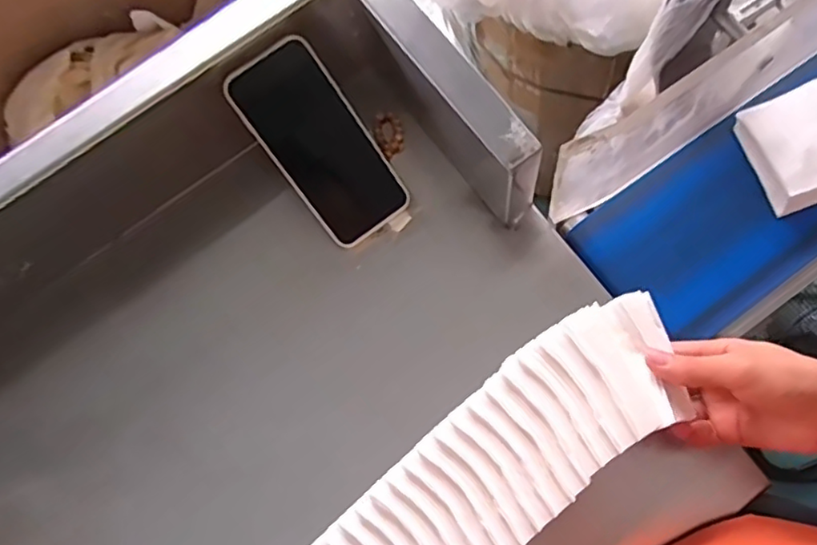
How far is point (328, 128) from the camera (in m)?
0.49
